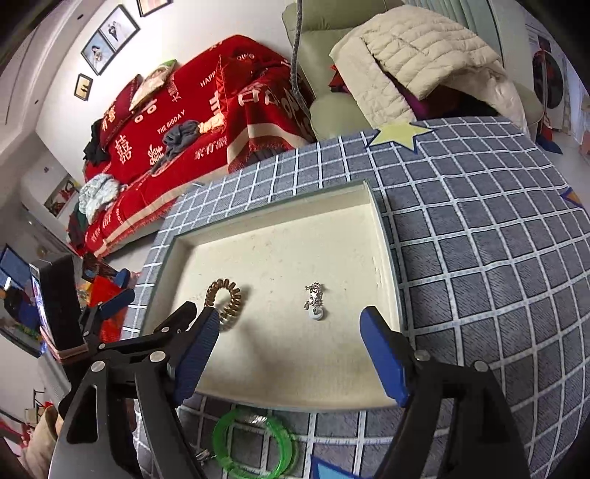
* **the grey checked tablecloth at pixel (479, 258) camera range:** 15.3 cm
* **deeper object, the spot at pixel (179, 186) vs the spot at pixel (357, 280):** the spot at pixel (179, 186)
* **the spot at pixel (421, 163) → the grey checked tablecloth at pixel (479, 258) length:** 15.4 cm
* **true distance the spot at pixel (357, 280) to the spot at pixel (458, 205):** 14.3 cm
